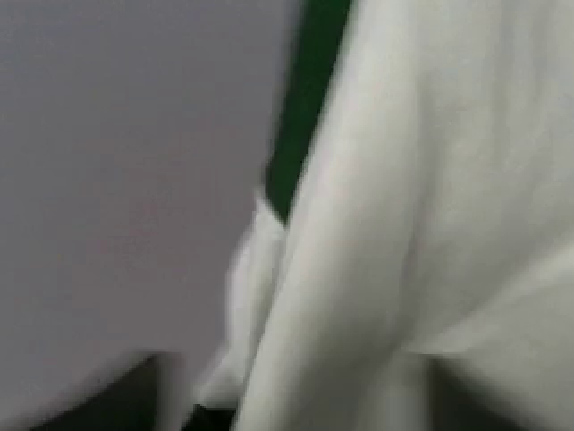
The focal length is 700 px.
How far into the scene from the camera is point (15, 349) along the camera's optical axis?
0.241m

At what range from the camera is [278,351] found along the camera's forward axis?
0.433 ft

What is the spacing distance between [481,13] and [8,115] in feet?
0.478

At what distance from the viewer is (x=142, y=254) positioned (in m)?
0.274

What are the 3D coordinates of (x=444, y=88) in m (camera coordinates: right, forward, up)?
(0.034, 0.155, 0.027)

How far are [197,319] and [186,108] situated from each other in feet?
0.293

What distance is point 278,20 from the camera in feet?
0.994

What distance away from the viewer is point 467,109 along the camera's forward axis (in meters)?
0.159

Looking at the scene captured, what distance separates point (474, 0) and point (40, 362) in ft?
0.612

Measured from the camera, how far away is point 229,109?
0.293 m

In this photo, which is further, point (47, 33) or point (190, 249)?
point (190, 249)

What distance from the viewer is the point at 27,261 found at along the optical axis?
0.238m

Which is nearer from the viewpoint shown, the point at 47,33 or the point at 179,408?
the point at 47,33

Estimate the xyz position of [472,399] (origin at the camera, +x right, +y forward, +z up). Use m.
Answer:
(0.029, 0.107, -0.029)

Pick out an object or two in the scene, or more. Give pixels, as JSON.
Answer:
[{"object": "off-white t-shirt", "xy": [562, 211]}, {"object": "dark green t-shirt", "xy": [326, 33]}]

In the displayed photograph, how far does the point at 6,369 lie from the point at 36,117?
86mm

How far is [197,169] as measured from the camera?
0.286 meters

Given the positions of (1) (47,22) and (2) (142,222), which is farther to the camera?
(2) (142,222)
